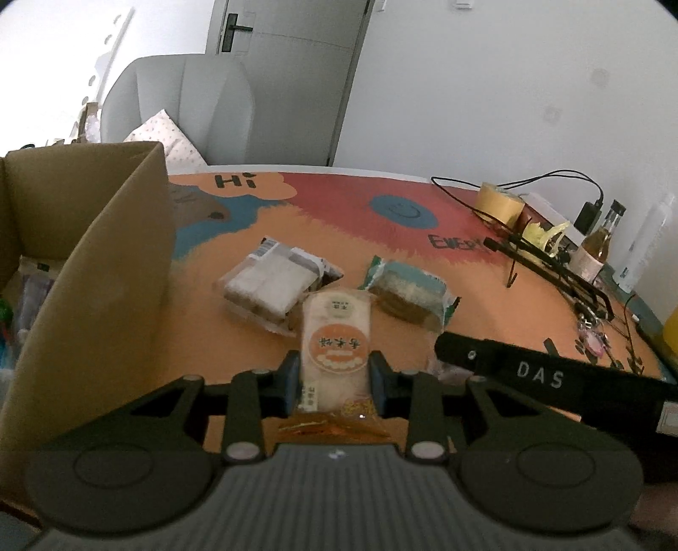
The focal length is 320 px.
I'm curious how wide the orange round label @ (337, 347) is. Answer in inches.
~1.1 in
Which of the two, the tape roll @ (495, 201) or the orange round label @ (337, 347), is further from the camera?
the tape roll
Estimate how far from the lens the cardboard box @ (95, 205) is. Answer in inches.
~6.8 in
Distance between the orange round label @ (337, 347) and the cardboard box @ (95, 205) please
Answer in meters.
~0.194 m
